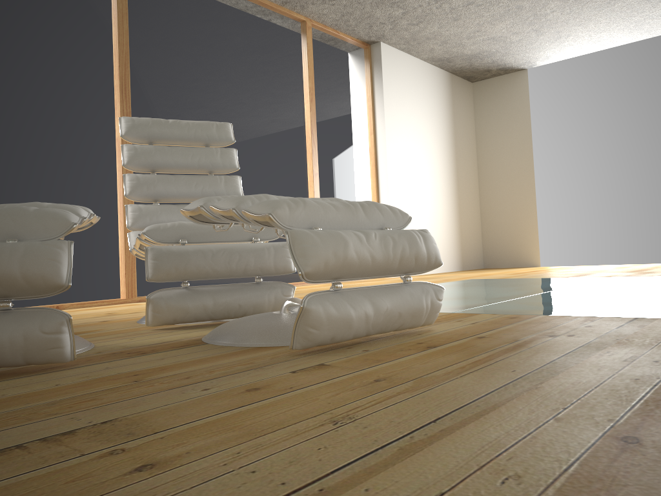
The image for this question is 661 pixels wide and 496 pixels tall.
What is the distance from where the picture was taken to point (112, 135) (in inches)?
146

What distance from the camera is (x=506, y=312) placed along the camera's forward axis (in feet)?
6.76

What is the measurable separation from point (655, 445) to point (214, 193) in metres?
2.38

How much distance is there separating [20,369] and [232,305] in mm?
864

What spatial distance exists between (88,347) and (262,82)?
3.53 m

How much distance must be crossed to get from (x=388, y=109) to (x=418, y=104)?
0.64 metres

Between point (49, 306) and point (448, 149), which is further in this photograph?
point (448, 149)

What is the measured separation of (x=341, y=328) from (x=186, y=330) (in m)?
0.82

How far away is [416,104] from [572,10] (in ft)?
5.89

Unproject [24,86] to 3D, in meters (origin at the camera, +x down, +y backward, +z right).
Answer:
(-0.84, -3.32, -1.77)

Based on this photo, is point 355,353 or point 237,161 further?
point 237,161

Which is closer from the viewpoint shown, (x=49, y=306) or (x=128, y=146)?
(x=128, y=146)

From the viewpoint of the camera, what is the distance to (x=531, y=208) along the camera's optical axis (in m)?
7.04

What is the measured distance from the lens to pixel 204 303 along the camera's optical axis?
209 cm

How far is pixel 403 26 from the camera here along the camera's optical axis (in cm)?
559

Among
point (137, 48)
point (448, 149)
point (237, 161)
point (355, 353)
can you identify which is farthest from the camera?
point (448, 149)

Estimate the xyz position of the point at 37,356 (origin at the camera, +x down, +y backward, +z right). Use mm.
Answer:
(283, -1292, -661)

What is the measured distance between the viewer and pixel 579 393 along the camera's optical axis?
883 millimetres

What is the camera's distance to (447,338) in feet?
5.00

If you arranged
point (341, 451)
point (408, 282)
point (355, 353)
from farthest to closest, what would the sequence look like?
point (408, 282) > point (355, 353) > point (341, 451)

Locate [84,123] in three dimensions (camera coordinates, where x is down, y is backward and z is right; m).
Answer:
(-0.67, -3.58, -1.54)

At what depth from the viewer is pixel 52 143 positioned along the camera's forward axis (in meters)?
3.42

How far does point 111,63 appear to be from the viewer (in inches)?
148
